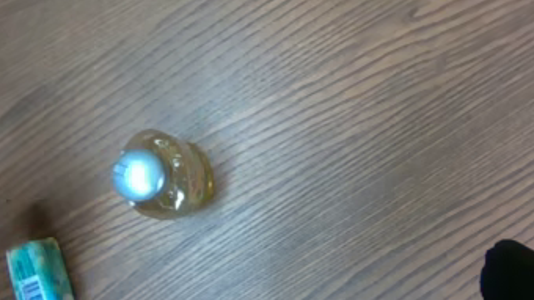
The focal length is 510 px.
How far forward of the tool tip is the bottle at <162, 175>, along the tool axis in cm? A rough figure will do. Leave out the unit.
24
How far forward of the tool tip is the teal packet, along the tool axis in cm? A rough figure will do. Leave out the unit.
22
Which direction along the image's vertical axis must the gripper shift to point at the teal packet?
down
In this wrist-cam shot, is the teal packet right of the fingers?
No
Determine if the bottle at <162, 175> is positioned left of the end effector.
Yes
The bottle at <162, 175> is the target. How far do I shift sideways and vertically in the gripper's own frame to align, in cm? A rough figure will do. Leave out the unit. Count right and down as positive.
[-6, 15]
